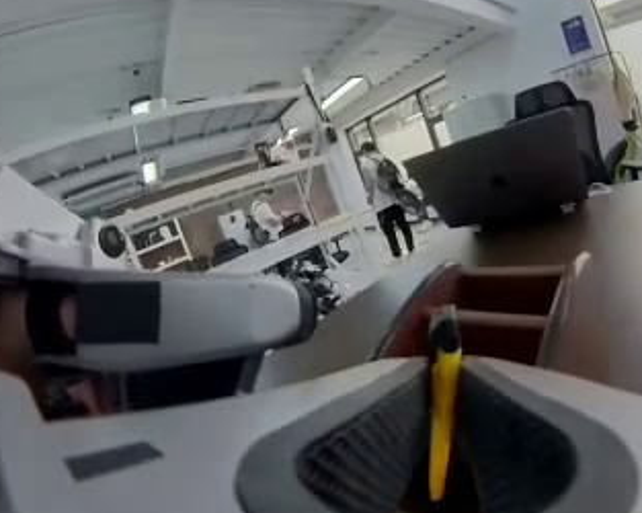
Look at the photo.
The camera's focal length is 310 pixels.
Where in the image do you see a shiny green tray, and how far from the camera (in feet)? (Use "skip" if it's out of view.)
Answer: skip
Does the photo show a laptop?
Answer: yep
